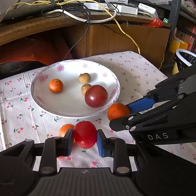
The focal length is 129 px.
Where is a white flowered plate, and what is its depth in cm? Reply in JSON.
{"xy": [40, 99], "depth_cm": 23.6}
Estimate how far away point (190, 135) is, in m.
0.066
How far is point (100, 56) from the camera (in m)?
0.377
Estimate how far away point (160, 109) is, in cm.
10.8
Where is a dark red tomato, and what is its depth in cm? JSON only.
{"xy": [96, 95], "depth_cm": 22.0}
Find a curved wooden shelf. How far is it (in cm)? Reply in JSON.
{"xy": [32, 28], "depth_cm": 23.4}
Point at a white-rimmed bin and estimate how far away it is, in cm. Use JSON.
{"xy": [187, 57], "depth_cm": 54.0}
